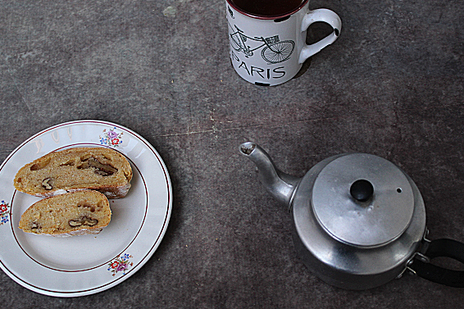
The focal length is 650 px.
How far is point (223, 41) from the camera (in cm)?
82.1
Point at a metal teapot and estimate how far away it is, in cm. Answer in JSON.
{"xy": [362, 223], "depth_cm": 56.1}
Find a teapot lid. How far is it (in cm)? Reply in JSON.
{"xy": [362, 200], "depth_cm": 55.4}
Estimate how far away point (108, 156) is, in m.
0.705
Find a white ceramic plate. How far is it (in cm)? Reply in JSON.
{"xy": [82, 250], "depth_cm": 68.3}
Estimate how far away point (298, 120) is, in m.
0.755
